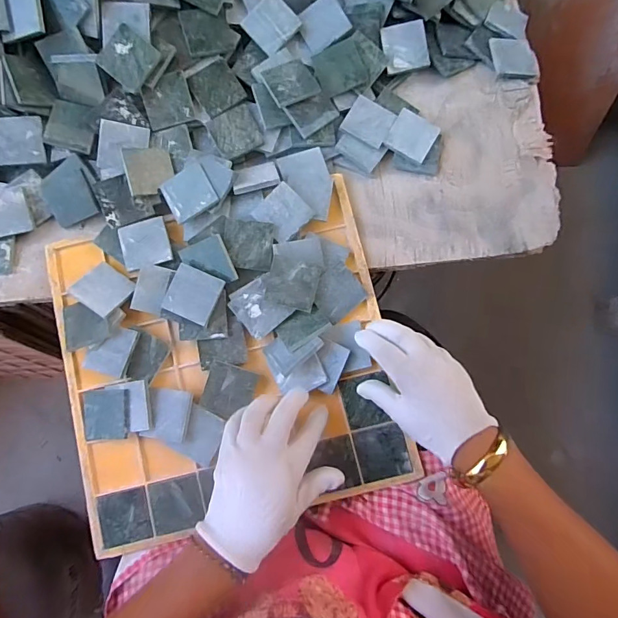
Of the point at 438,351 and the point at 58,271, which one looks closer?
the point at 438,351

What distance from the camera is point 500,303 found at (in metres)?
1.107

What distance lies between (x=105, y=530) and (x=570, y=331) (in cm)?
99.4

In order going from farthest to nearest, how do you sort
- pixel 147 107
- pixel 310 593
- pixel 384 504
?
pixel 147 107, pixel 384 504, pixel 310 593

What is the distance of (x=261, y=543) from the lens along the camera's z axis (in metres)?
0.329

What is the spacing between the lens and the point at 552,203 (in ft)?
1.502

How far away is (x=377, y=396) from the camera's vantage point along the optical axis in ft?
1.293

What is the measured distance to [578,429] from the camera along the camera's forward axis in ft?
3.039

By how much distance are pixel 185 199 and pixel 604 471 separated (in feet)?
3.119

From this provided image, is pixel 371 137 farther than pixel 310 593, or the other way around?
pixel 371 137

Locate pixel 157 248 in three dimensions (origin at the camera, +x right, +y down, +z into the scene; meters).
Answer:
(-0.162, -0.064, 0.445)

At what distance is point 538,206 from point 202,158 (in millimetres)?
364

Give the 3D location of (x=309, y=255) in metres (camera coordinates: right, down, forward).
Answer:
(0.000, -0.054, 0.429)

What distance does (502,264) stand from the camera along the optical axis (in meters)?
1.109

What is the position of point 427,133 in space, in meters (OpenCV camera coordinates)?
(0.130, -0.192, 0.469)

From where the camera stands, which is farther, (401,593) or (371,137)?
(371,137)

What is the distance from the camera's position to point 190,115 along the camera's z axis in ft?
1.510

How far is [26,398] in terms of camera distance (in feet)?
3.181

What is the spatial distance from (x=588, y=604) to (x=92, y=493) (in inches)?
17.25

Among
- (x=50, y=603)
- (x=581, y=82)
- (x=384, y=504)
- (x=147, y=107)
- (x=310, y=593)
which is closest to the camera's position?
(x=310, y=593)

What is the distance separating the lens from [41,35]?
0.426 metres

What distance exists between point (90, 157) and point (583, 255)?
0.997m

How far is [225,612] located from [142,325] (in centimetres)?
28.0
